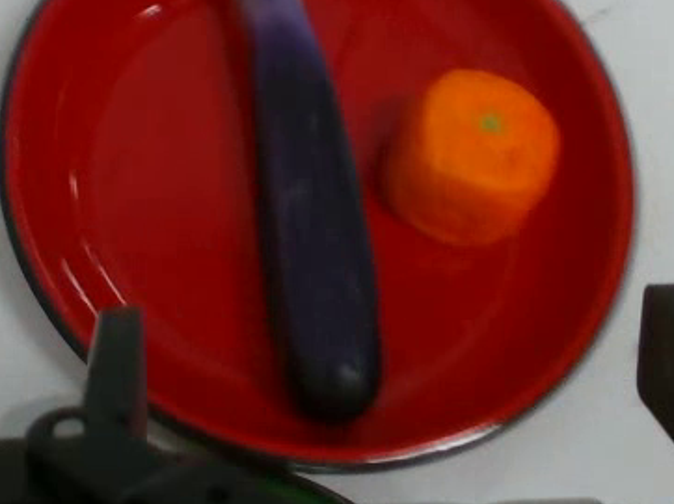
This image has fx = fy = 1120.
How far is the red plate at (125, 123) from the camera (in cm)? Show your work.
Real size ≈ 23.9 cm
Edge pixels: (9, 74), (623, 265)
Size in the image = √((623 − 9)² + (265 − 74)²) = 643 px
Distance from the camera = focal length × real size ÷ size in the image = 1120 × 23.9 ÷ 643 = 41.6 cm
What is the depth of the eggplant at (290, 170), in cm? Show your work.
Real size ≈ 3.5 cm
Edge pixels: (257, 174), (352, 163)
Size in the image = √((352 − 257)² + (174 − 163)²) = 96 px
Distance from the camera = focal length × real size ÷ size in the image = 1120 × 3.5 ÷ 96 = 40.8 cm
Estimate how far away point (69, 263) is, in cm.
42.1
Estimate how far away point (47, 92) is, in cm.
43.5
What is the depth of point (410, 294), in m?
0.436
